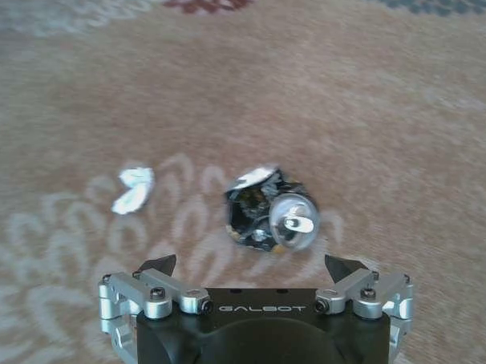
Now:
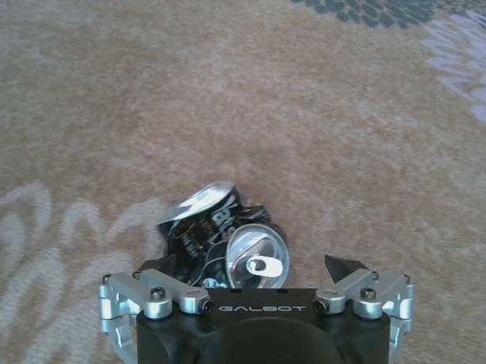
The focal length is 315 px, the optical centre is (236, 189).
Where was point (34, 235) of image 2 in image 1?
[186, 186]
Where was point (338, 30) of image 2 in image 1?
[410, 22]
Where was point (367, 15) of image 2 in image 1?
[440, 5]
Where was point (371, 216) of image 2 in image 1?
[431, 181]
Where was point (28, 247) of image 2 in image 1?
[182, 193]
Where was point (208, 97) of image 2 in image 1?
[295, 89]
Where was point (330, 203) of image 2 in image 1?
[395, 170]
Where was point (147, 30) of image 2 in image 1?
[243, 38]
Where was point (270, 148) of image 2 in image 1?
[346, 129]
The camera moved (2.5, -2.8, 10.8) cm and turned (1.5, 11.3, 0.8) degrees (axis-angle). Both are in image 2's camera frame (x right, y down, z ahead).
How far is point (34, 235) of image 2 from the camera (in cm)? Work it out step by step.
In image 1: (186, 186)
Lens distortion: small
Without the rotation = (186, 186) rotated by (-1.5, -11.3, -0.8) degrees = (119, 196)
Disparity in x = 119 - 34 = 85 px
Pixels from centre = 119 - 236 = -117 px
Depth = (focal length * move right - pixels from centre * move ahead) / disparity = (315 * 2.5 - (-117) * 10.8) / 85 = (787.5 - (-1263.6)) / 85 = 2051.1 / 85 = 24.1 cm
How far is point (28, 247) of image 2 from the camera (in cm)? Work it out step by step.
In image 1: (182, 193)
Lens distortion: small
Without the rotation = (182, 193) rotated by (-1.5, -11.3, -0.8) degrees = (115, 203)
Disparity in x = 115 - 28 = 87 px
Pixels from centre = 115 - 236 = -121 px
Depth = (focal length * move right - pixels from centre * move ahead) / disparity = (315 * 2.5 - (-121) * 10.8) / 87 = (787.5 - (-1306.8)) / 87 = 2094.3 / 87 = 24.1 cm
